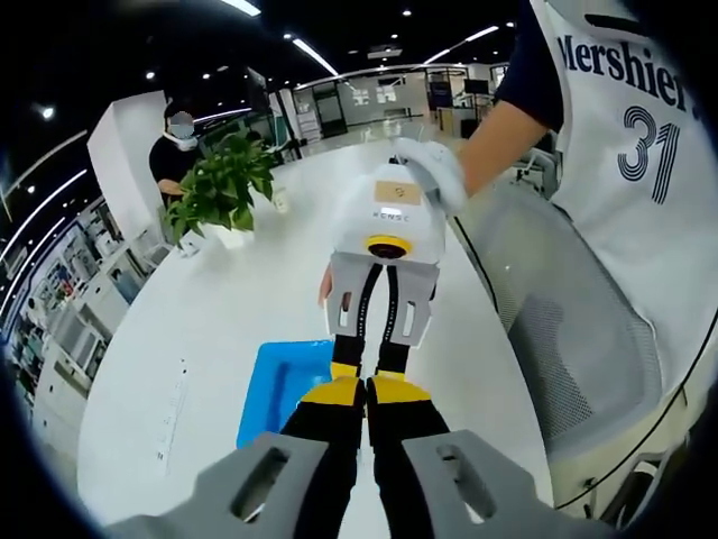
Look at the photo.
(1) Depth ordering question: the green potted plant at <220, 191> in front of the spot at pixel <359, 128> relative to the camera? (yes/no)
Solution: yes
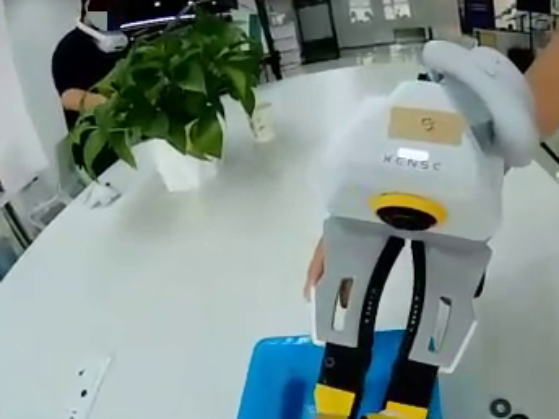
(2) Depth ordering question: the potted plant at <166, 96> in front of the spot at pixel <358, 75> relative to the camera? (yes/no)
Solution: yes
